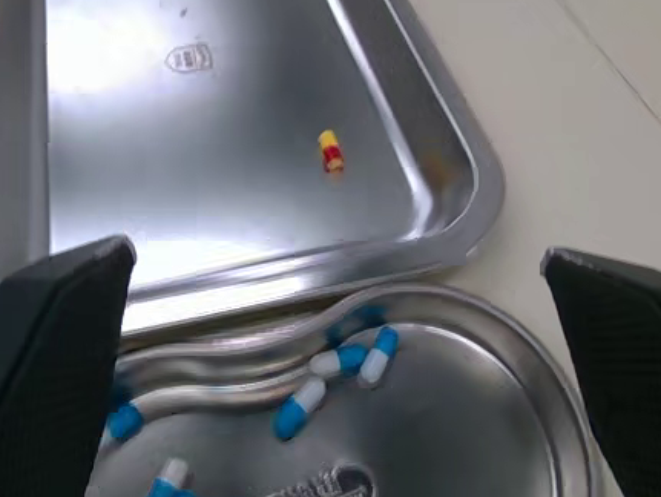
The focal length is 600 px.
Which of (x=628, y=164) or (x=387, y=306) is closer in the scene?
(x=387, y=306)

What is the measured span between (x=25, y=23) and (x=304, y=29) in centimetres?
14.6

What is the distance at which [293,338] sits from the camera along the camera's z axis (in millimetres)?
199

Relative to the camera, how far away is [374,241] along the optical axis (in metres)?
0.248

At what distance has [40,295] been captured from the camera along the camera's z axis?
2.77 inches

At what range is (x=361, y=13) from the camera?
31.5 cm

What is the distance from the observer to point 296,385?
210 mm

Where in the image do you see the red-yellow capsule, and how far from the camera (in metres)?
[330,152], 0.263 metres

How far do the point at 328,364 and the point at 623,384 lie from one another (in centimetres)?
13.5

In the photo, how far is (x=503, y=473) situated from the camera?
7.91 inches

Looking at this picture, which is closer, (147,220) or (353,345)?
(353,345)

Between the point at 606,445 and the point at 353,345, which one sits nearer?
the point at 606,445

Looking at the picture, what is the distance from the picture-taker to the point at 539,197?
0.267 metres

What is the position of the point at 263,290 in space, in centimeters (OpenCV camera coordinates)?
(-2.3, 1.4, 20.6)

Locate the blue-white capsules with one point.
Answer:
(333,362)

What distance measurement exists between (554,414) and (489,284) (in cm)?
5.7

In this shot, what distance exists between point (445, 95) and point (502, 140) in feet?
0.136

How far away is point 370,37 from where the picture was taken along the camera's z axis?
308 mm

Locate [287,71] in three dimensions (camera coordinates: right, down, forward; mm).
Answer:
(-22, -89, 298)
